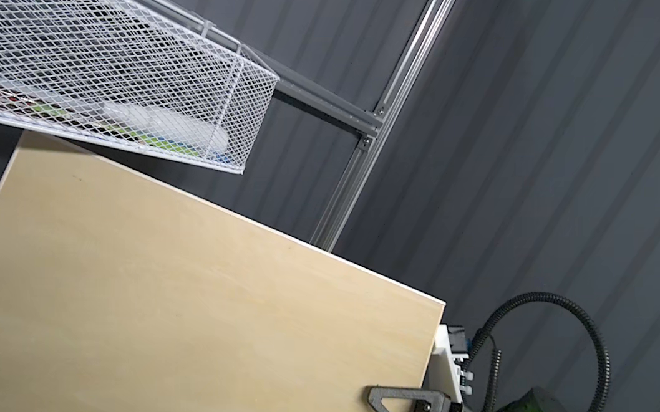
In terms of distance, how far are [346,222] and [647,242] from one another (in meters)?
0.473

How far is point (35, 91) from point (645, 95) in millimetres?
720

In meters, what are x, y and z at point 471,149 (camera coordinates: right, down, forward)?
(0.238, -0.088, 0.720)

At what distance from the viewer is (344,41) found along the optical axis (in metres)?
0.650

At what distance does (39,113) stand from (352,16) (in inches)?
18.38

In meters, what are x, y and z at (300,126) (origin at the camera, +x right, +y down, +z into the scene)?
(-0.047, -0.118, 0.673)

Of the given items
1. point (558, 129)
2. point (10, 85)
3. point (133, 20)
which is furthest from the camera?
point (558, 129)

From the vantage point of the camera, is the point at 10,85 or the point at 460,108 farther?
the point at 460,108

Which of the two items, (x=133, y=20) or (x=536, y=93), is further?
(x=536, y=93)

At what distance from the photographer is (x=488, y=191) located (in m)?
0.700

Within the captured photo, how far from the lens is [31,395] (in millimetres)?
315

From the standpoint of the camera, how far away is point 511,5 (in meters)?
0.704

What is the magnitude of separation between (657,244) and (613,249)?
49 mm

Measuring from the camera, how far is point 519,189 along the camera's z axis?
2.218 ft

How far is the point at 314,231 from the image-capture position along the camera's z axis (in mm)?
847

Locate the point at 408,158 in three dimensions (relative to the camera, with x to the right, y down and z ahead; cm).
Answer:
(14.3, -8.1, 78.2)

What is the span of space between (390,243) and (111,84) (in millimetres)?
557

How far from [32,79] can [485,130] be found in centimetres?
63.0

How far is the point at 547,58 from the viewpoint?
0.669 m

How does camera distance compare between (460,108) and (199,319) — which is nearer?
(199,319)

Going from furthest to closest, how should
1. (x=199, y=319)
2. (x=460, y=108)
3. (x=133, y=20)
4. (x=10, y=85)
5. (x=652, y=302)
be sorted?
1. (x=460, y=108)
2. (x=652, y=302)
3. (x=199, y=319)
4. (x=133, y=20)
5. (x=10, y=85)

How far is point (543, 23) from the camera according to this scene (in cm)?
67.5

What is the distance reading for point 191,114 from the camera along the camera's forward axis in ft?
1.290
